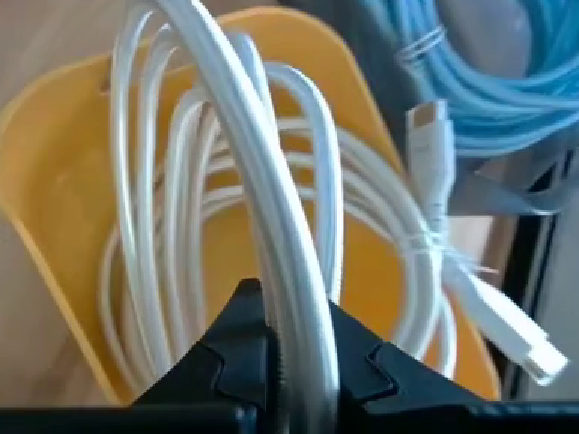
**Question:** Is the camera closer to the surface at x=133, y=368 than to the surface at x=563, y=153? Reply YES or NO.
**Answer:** YES

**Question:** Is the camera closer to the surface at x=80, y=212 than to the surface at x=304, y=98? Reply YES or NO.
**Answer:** NO

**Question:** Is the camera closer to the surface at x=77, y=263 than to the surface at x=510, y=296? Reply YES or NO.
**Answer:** YES

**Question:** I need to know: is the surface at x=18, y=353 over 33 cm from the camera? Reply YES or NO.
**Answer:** NO

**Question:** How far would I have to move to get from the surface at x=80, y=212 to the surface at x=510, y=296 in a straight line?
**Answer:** About 27.3 cm

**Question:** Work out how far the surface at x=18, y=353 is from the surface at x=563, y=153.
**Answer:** About 29.7 cm

